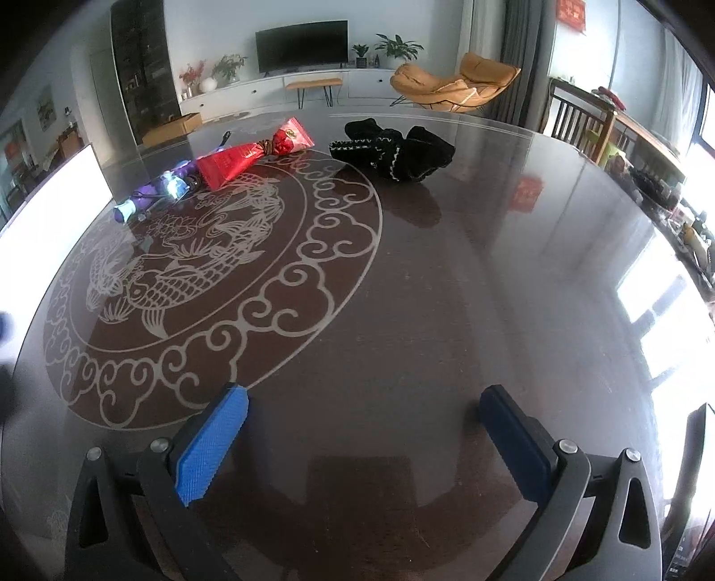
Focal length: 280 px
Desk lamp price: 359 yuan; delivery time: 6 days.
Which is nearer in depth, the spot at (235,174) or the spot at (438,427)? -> The spot at (438,427).
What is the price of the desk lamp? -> The desk lamp costs 359 yuan.
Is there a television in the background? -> Yes, a television stands on the white cabinet at the back.
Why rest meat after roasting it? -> Resting lets the juices settle back into the meat, so it stays moist when cut.
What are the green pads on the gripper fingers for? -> The pads on the gripper fingers are blue, not green, and they look meant for gripping objects.
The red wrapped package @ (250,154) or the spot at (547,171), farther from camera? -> The spot at (547,171).
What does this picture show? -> A gripper with two fingers is held over a shiny dark brown table with a fish design, with a red package, a purple and blue wrapped item and a black fabric item on it, in a living room.
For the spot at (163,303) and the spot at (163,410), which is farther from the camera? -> The spot at (163,303).
